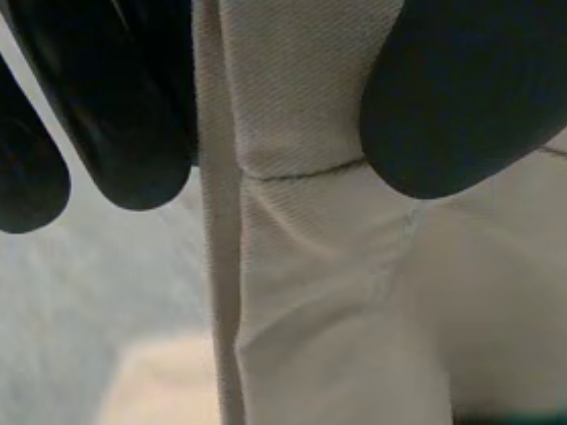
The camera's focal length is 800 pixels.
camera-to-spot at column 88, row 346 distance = 0.69 m.
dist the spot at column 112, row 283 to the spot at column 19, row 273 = 0.08 m.
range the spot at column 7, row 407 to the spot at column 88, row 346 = 0.08 m.
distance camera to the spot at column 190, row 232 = 0.73 m.
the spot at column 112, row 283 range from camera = 0.70 m.
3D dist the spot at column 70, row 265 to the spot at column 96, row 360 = 0.09 m.
